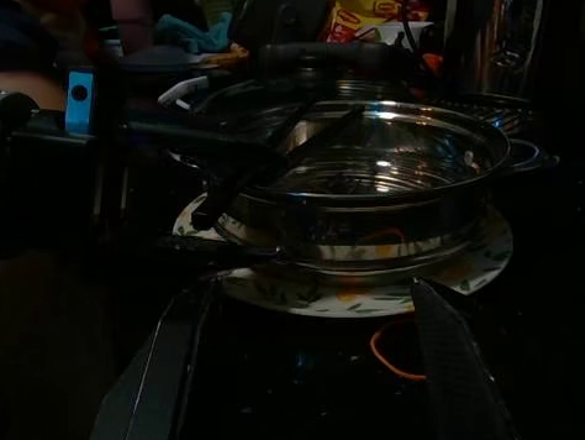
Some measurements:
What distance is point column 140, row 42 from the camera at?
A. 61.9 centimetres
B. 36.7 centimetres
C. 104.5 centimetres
C
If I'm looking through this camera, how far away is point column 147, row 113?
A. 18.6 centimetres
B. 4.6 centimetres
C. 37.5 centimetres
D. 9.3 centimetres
A
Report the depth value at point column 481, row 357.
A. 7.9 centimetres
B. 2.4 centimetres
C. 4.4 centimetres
A
